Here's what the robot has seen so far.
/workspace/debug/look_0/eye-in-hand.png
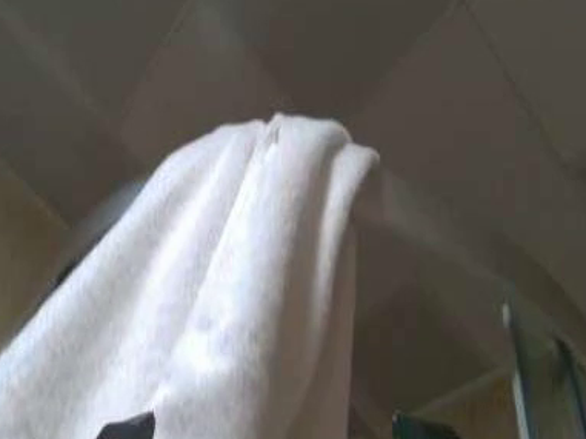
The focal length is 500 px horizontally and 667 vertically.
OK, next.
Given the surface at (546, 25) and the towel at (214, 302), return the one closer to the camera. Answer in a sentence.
In the depth comparison of the surface at (546, 25) and the towel at (214, 302), the closer one is the towel at (214, 302).
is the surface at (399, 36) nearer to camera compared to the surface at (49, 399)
No
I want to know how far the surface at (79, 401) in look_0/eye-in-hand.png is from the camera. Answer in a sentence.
The range from the camera to the surface at (79, 401) in look_0/eye-in-hand.png is 30.6 cm.
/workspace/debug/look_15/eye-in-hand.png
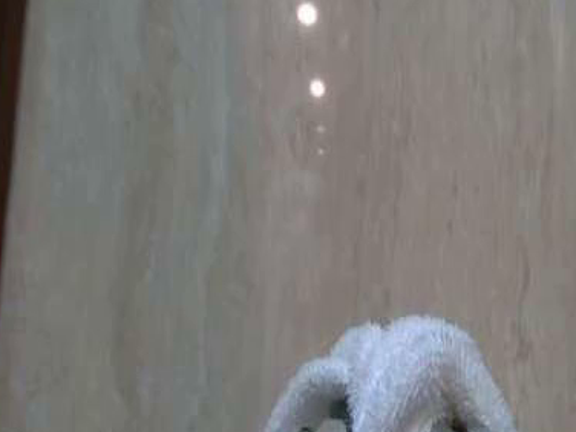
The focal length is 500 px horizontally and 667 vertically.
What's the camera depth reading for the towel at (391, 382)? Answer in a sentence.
Measured from the camera, the towel at (391, 382) is 17.0 cm away.
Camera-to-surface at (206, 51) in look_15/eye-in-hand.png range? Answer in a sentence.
The range from the camera to the surface at (206, 51) in look_15/eye-in-hand.png is 29.5 cm.
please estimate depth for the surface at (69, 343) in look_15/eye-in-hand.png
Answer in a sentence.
The surface at (69, 343) in look_15/eye-in-hand.png lies at roughly 28.8 cm from the camera.
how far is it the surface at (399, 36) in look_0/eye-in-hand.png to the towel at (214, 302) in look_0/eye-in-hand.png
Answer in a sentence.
Measured point to point, the surface at (399, 36) in look_0/eye-in-hand.png and the towel at (214, 302) in look_0/eye-in-hand.png are 62.3 cm apart.
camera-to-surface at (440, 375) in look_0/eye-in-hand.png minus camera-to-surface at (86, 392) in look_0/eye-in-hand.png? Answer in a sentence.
Behind the surface at (86, 392) in look_0/eye-in-hand.png, at a greater camera distance, sits the surface at (440, 375) in look_0/eye-in-hand.png, by 85.9 cm.
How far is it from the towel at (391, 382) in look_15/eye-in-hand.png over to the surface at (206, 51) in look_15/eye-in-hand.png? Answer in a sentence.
Between the towel at (391, 382) in look_15/eye-in-hand.png and the surface at (206, 51) in look_15/eye-in-hand.png, the distance is 18.8 cm.
